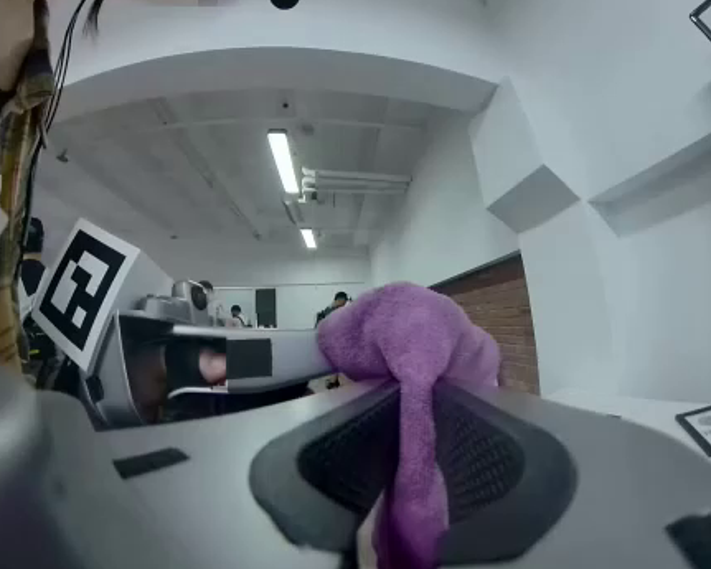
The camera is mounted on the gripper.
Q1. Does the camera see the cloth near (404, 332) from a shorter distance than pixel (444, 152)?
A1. Yes

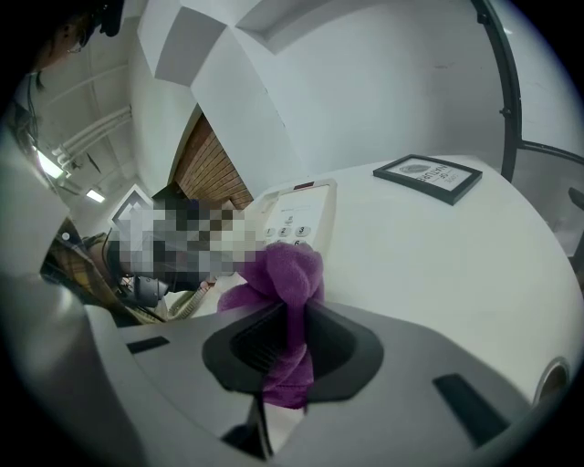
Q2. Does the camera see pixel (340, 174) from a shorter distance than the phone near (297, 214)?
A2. No

